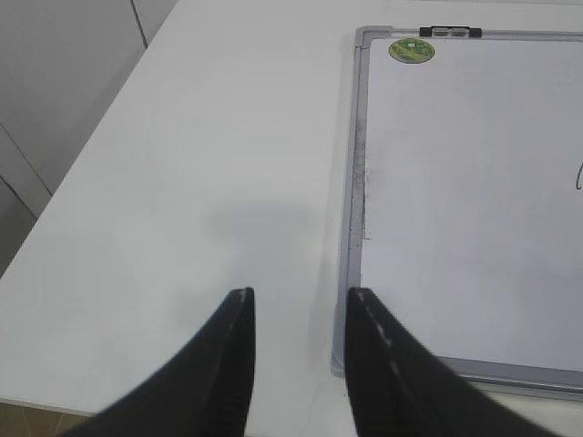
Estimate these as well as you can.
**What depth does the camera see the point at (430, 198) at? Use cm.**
41.1 centimetres

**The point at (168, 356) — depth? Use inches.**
13.1 inches

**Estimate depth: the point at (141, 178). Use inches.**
17.8 inches

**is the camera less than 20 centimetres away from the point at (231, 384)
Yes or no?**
yes

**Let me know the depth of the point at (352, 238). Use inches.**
15.3 inches

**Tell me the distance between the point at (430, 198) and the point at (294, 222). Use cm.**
12.6 centimetres

